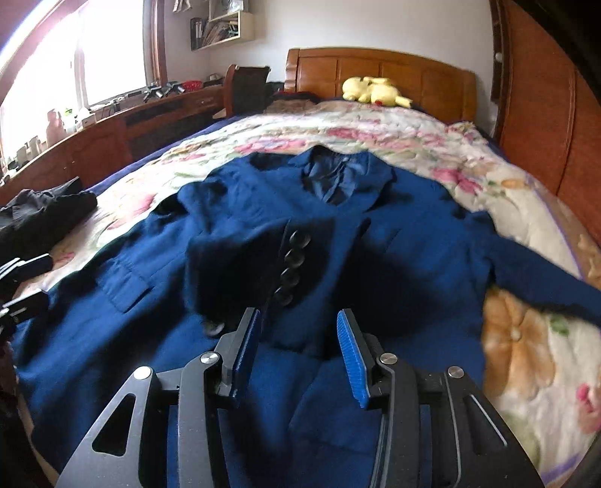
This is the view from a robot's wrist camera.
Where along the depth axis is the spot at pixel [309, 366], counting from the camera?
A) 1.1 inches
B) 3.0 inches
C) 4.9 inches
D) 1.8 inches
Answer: C
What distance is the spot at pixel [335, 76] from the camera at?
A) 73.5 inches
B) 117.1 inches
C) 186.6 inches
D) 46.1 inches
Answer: D
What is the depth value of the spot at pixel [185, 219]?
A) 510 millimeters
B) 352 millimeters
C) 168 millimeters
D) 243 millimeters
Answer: D
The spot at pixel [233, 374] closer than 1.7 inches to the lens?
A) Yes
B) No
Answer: B
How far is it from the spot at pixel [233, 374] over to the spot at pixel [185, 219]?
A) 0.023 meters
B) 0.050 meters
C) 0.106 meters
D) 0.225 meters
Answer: D
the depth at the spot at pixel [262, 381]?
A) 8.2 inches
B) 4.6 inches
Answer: B
